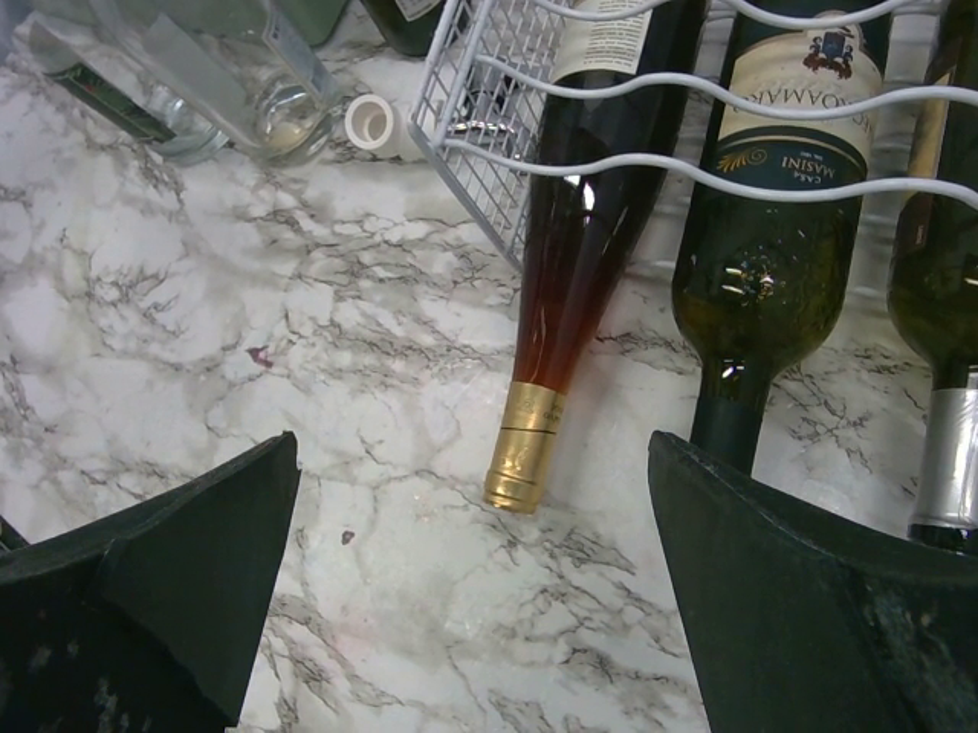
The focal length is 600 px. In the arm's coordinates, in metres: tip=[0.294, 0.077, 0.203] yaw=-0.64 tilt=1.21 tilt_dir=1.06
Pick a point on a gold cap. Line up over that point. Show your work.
Gold cap: pixel (524, 448)
Where the gripper would land: (596, 511)
Offset right in the image ≈ -0.025 m
Offset up in the image ≈ 0.027 m
Image right, in the arm's axes = (cos(yaw), sin(yaw)) = (cos(-0.64), sin(-0.64)) = (0.802, -0.597)
Image up, in the arm's axes = (-sin(yaw), cos(yaw)) = (0.597, 0.802)
Move = offset right × image right + offset up × image up = -0.025 × (0.802, -0.597) + 0.027 × (0.597, 0.802) = (-0.004, 0.037) m
Target = tip + move = (0.294, 0.077) + (-0.004, 0.037) = (0.290, 0.114) m
Length of the move = √((-0.004)² + 0.037²) = 0.037 m
Lined up already (within 0.02 m)? 0.037 ≥ 0.02, so no
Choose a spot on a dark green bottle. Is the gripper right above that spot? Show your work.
Dark green bottle: pixel (764, 292)
Where the gripper would land: (596, 511)
Offset right in the image ≈ 0.089 m
Offset up in the image ≈ 0.081 m
Image right, in the arm's axes = (cos(yaw), sin(yaw)) = (cos(-0.64), sin(-0.64)) = (0.802, -0.597)
Image up, in the arm's axes = (-sin(yaw), cos(yaw)) = (0.597, 0.802)
Move = offset right × image right + offset up × image up = 0.089 × (0.802, -0.597) + 0.081 × (0.597, 0.802) = (0.120, 0.012) m
Target = tip + move = (0.294, 0.077) + (0.120, 0.012) = (0.414, 0.089) m
Length of the move = √(0.120² + 0.012²) = 0.121 m
Lined up (within 0.02 m)? 0.121 ≥ 0.02, so no
